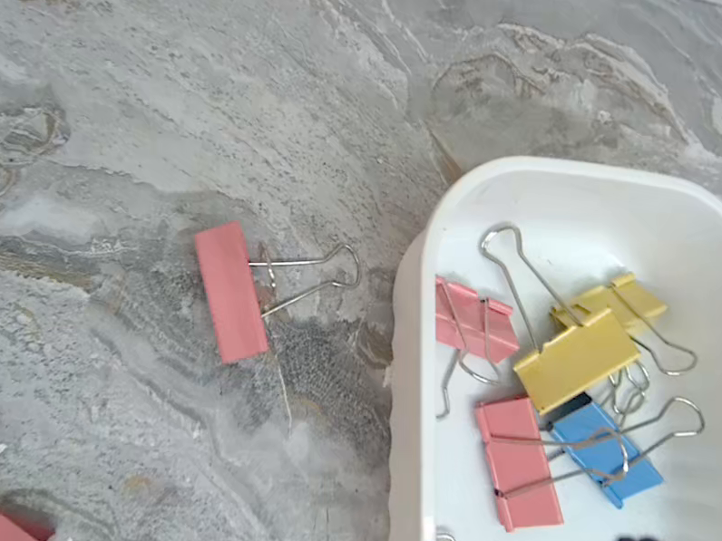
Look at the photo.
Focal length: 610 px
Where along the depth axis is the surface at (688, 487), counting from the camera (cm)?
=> About 28.5 cm.
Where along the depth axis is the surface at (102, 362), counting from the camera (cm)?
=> About 24.5 cm.
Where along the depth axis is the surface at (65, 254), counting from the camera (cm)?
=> About 24.6 cm.
